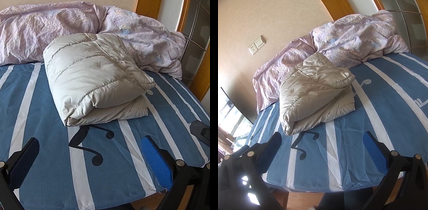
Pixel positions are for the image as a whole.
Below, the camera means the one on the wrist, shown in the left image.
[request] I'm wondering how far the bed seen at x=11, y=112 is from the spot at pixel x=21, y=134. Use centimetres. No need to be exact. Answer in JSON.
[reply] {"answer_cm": 8}
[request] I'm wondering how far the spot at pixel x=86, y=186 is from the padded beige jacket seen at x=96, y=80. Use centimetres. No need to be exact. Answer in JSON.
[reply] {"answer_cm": 21}
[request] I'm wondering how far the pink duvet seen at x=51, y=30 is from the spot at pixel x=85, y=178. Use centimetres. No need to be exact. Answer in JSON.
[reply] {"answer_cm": 53}
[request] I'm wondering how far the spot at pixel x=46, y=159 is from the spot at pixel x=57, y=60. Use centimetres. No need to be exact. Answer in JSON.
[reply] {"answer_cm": 25}
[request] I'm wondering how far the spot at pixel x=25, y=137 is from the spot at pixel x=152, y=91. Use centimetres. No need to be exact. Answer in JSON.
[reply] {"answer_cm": 48}
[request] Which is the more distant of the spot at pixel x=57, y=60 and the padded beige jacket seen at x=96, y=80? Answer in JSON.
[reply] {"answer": "spot at pixel x=57, y=60"}
